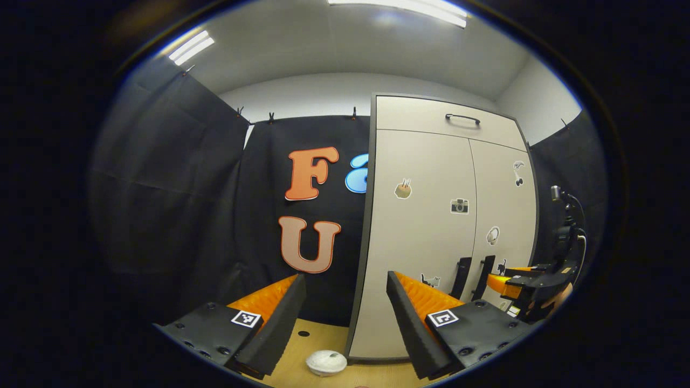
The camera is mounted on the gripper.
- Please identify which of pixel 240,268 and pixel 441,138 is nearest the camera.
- Pixel 441,138.
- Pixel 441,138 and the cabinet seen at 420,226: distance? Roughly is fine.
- 26 cm.
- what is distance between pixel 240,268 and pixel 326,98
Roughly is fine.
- 186 cm.
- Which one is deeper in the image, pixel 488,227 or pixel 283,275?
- Pixel 283,275.
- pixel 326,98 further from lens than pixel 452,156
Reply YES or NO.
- YES.
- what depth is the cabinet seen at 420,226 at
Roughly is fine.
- 34 cm.
